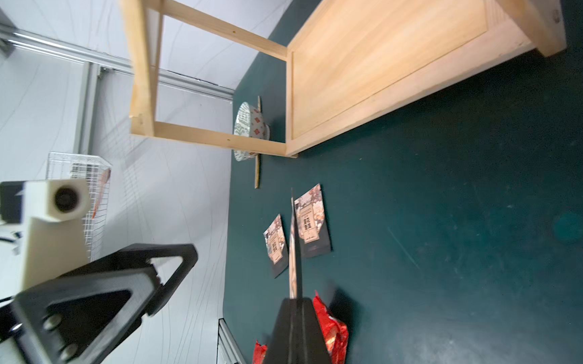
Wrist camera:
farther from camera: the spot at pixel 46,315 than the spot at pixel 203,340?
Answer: nope
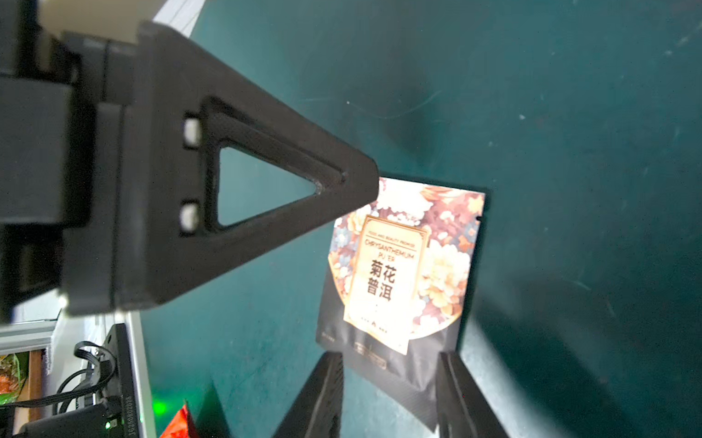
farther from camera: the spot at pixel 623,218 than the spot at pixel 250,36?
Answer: nope
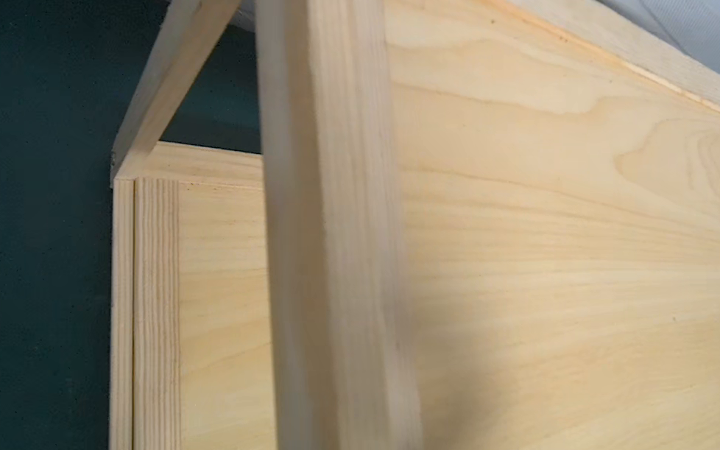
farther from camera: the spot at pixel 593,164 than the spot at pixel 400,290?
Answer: yep
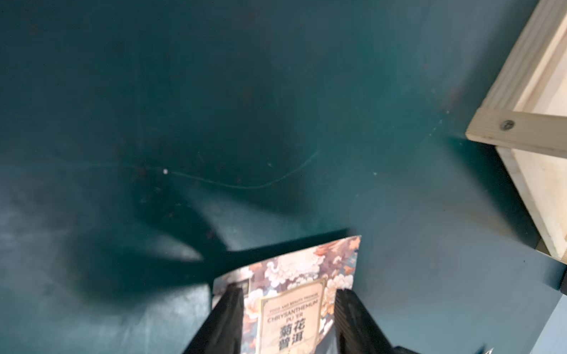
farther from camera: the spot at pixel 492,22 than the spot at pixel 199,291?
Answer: yep
